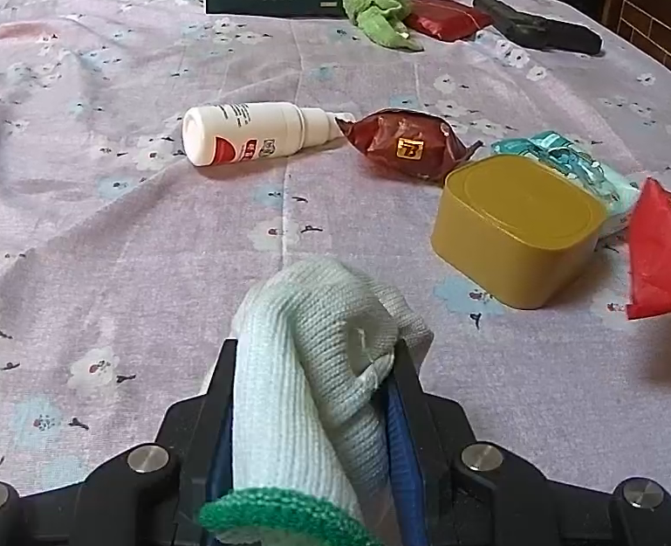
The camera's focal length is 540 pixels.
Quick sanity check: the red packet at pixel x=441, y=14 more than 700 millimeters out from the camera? Nope.
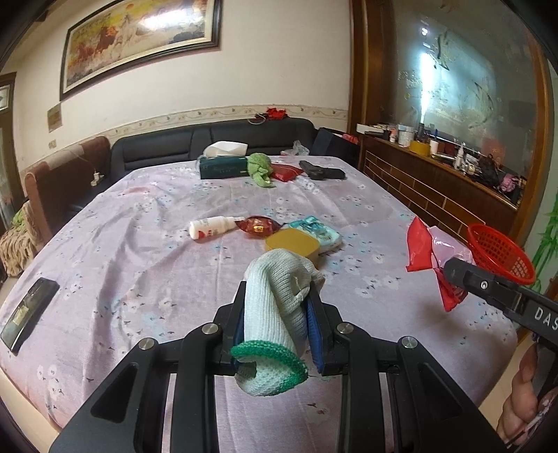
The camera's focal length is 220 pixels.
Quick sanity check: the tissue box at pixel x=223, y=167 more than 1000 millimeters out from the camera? Nope.
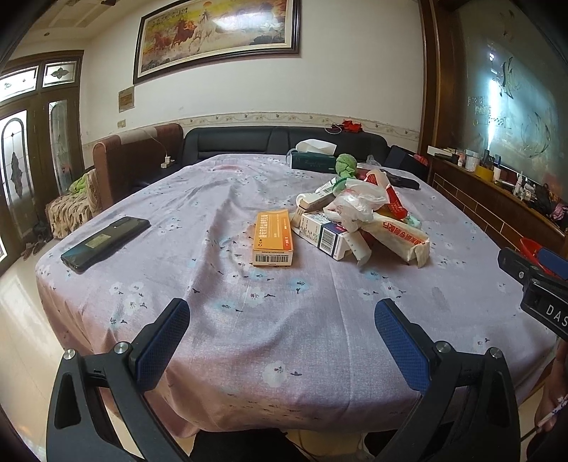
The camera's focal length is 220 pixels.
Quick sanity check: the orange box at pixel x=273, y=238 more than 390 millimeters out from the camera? Nope.
